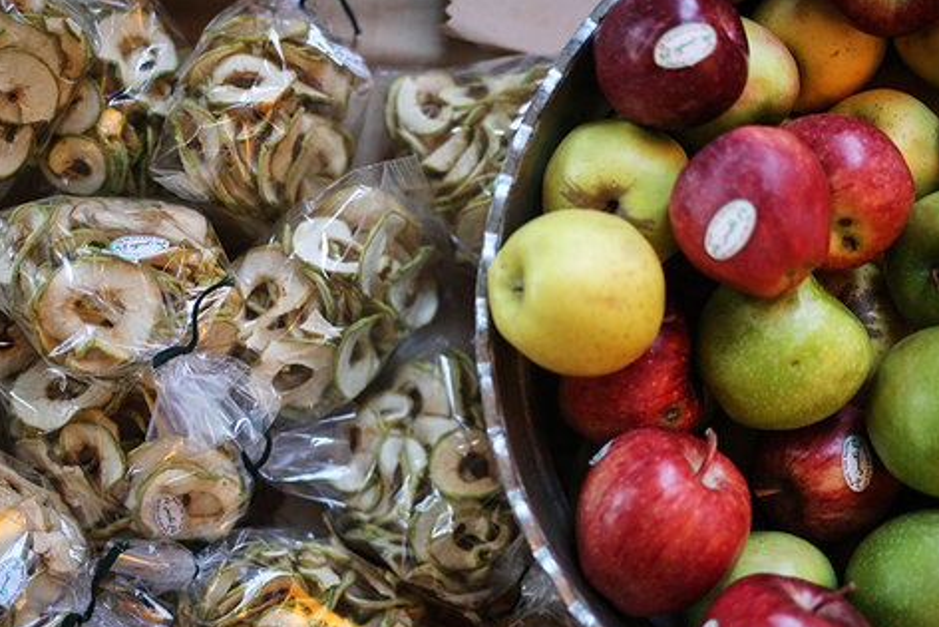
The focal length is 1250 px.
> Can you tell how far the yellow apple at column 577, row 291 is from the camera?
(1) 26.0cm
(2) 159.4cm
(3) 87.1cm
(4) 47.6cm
4
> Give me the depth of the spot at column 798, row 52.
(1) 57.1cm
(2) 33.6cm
1
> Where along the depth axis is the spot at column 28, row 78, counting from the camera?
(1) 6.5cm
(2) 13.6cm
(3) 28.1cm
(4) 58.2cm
4
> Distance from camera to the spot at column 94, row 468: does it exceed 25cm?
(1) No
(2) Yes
2
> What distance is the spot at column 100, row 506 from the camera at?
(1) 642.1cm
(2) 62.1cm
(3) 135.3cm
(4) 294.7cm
2
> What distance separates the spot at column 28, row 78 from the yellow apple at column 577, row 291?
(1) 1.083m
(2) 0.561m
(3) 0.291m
3
